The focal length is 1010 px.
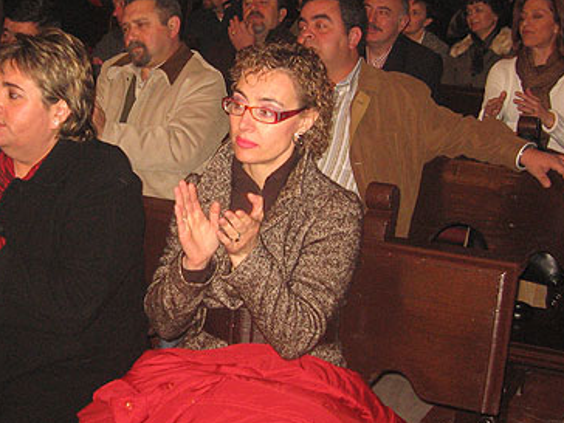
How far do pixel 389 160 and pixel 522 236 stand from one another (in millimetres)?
549

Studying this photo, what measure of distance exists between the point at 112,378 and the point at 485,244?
1.74 meters

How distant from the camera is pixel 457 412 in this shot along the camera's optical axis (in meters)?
3.39

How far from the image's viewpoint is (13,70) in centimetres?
258

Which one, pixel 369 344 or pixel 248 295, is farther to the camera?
pixel 369 344

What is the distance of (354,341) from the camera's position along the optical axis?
2780mm

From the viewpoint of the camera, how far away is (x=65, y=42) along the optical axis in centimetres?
266

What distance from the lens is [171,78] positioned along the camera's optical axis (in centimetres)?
396

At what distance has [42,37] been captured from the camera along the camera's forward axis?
2.65 m

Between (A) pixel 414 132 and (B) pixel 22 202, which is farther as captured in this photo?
(A) pixel 414 132

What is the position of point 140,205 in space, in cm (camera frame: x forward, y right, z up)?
(257, -36, 2)

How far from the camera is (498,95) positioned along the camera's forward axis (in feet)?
16.0

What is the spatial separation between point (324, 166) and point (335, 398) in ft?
4.49

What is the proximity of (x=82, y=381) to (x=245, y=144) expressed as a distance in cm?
71

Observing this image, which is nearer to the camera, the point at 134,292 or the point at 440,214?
the point at 134,292

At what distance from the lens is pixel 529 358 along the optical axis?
3647 mm

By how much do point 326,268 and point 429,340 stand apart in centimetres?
44

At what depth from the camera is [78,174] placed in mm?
2536

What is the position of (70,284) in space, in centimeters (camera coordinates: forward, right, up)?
(242, -51, -18)

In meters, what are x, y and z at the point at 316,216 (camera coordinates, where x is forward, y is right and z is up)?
(2.47, 0.08, -0.01)

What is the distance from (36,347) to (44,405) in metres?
0.14

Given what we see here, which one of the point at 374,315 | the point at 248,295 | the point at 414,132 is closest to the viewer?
the point at 248,295

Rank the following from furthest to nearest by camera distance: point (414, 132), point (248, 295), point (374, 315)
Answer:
point (414, 132) → point (374, 315) → point (248, 295)
